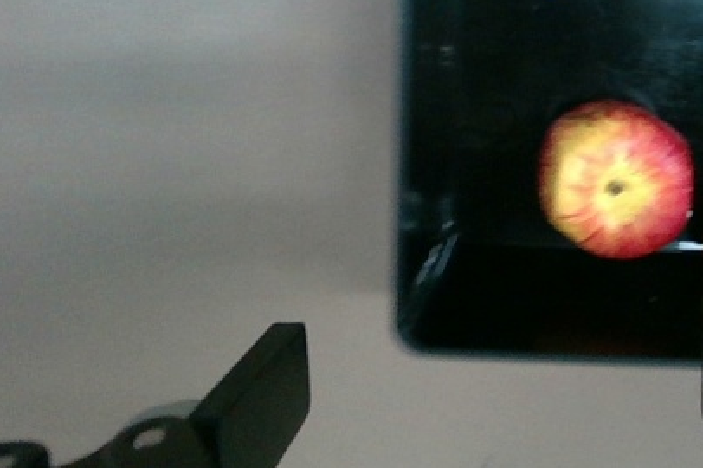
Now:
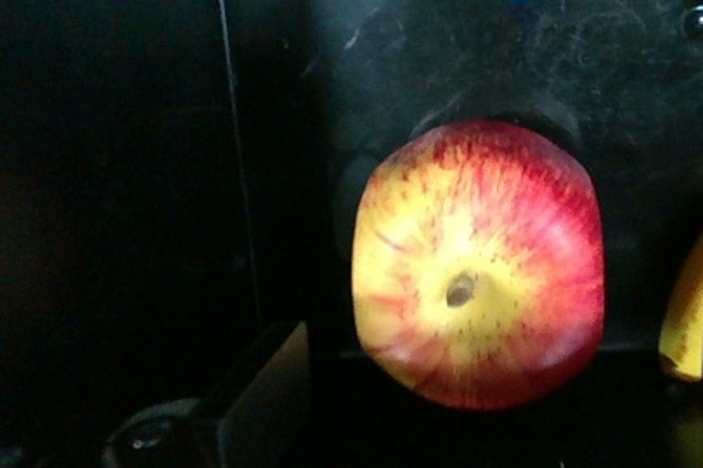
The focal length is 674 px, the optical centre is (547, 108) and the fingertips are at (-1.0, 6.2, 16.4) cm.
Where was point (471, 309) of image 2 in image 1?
[621, 198]
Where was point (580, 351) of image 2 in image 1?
[675, 227]
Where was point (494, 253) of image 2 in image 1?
[638, 168]
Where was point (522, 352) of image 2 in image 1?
[645, 224]
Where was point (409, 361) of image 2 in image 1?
[584, 224]
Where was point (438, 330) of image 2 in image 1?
[603, 208]
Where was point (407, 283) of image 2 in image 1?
[590, 180]
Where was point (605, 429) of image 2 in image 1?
[672, 287]
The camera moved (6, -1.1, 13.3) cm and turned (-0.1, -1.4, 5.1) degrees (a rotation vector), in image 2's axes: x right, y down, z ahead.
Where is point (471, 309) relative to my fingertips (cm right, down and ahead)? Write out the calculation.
In image 1: (621, 198)
Lens distortion: small
Without the rotation = (621, 198) rotated by (0.1, 1.4, -5.1) degrees = (645, 189)
Disparity in x = 645 - 471 = 174 px
Pixels from centre = 645 - 547 = 98 px
Depth = (focal length · move right - pixels from centre · move ahead) / disparity = (674 · 6 - 98 · 13.3) / 174 = (4044 - 1303.4) / 174 = 2740.6 / 174 = 15.8 cm
Right of the camera = (x - centre x) · depth / focal length = (471 - 547) · 15.8 / 674 = -1.8 cm
Down from the camera = (y - centre y) · depth / focal length = (309 - 108) · 15.8 / 674 = 4.7 cm
From the fingertips = (right, down, depth) - fingertips = (-1.8, 4.7, 15.8) - (-1.0, 6.2, 16.4) = (-0.8, -1.5, -0.6) cm
Between the fingers? maybe
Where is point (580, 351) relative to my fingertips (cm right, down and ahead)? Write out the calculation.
In image 1: (675, 227)
Lens distortion: small
Without the rotation = (675, 227) rotated by (0.1, 1.4, -5.1) degrees = (702, 214)
Disparity in y = 214 - 351 = -137 px
Pixels from centre = 214 - 108 = 106 px
Depth = (focal length · move down - pixels from centre · move ahead) / disparity = (674 · (-1.1) - 106 · 13.3) / (-137) = (-741.4 - 1409.8) / (-137) = -2151.2 / (-137) = 15.7 cm
Right of the camera = (x - centre x) · depth / focal length = (580 - 547) · 15.7 / 674 = 0.8 cm
Down from the camera = (y - centre y) · depth / focal length = (351 - 108) · 15.7 / 674 = 5.7 cm
From the fingertips = (right, down, depth) - fingertips = (0.8, 5.7, 15.7) - (-1.0, 6.2, 16.4) = (1.8, -0.5, -0.7) cm
Between the fingers? yes
